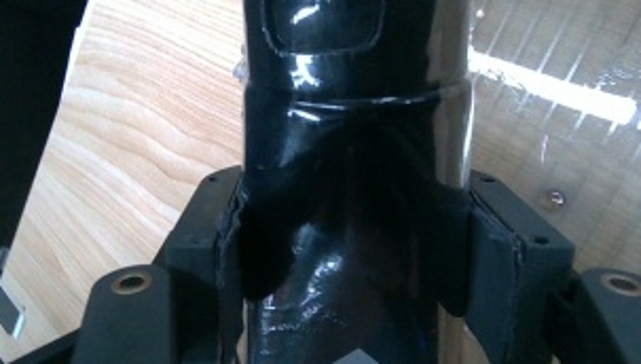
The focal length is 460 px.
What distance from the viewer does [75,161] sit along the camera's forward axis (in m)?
0.312

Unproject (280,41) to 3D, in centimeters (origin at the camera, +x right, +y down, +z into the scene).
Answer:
(-0.6, -2.2, 7.2)

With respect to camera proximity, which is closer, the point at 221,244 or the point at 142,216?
the point at 221,244

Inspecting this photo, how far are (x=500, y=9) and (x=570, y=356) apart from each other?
0.149 metres

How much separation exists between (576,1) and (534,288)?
5.48 inches

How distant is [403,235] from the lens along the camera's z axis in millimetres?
76

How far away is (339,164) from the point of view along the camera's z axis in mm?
73

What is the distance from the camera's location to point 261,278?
0.269 feet

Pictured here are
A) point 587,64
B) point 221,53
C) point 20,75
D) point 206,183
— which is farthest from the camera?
point 20,75

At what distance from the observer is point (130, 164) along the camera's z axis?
0.931 feet

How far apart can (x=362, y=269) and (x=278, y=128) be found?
0.027 metres

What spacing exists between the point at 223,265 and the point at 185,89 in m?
0.211

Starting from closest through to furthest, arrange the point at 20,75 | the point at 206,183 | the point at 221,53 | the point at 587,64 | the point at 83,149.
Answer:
the point at 206,183
the point at 587,64
the point at 221,53
the point at 83,149
the point at 20,75

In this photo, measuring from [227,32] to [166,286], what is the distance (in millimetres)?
208

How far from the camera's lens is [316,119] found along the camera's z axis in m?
0.072

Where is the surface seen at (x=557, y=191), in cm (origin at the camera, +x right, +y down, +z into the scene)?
(8.6, 0.3, 17.0)

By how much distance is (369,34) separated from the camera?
0.069 m

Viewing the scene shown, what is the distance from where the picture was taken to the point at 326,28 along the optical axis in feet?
0.225

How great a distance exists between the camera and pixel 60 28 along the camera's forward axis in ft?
3.351

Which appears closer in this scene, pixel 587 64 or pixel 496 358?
pixel 496 358

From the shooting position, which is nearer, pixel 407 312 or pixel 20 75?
pixel 407 312

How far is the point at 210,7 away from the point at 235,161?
8.9cm

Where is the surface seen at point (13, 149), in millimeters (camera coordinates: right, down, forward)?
(-715, -77, 1045)
